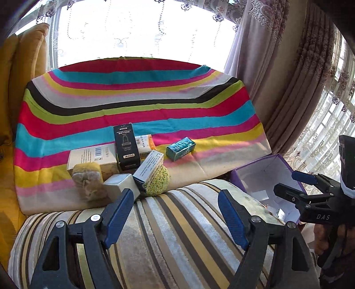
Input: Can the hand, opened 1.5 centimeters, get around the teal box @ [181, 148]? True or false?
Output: False
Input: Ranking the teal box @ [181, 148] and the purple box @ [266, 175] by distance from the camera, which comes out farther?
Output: The purple box
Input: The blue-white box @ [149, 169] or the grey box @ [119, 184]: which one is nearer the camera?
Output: The grey box
